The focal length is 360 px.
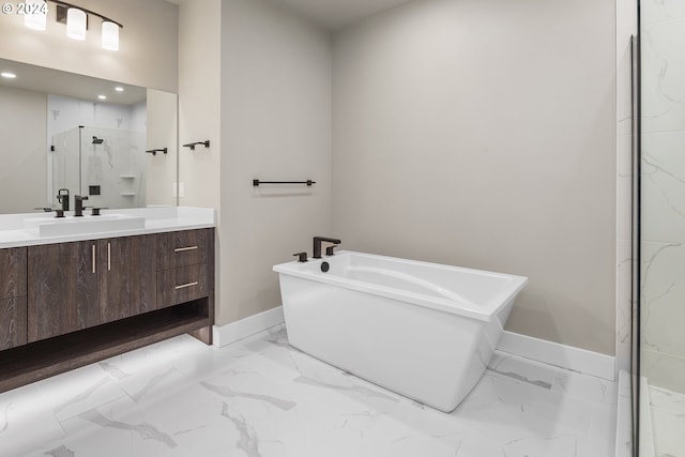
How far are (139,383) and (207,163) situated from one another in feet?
5.10

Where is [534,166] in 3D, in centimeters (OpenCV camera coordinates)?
(128, -42, 243)

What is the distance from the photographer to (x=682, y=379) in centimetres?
164

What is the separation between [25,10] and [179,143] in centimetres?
117

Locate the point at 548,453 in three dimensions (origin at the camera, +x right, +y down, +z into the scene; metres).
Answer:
(0.91, 0.99, 1.60)

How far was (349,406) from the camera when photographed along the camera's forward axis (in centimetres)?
195

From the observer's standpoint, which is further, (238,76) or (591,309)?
(238,76)

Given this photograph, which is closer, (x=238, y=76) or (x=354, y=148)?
(x=238, y=76)

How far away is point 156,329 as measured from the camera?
8.23ft

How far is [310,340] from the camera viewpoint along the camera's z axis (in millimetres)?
2506

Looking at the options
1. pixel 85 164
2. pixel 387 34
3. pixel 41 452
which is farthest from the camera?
pixel 387 34

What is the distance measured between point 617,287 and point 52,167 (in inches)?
144

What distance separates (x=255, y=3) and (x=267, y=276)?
218 cm

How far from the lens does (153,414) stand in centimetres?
189

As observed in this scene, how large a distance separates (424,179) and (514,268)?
959mm

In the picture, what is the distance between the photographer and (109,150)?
2719 millimetres

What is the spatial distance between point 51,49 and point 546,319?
370cm

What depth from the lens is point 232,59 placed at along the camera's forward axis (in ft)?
8.86

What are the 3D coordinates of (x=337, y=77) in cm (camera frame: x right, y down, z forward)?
(-5, -147, 354)

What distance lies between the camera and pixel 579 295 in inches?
91.0

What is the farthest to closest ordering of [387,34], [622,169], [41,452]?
[387,34] > [622,169] > [41,452]

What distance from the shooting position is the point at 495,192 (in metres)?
2.60
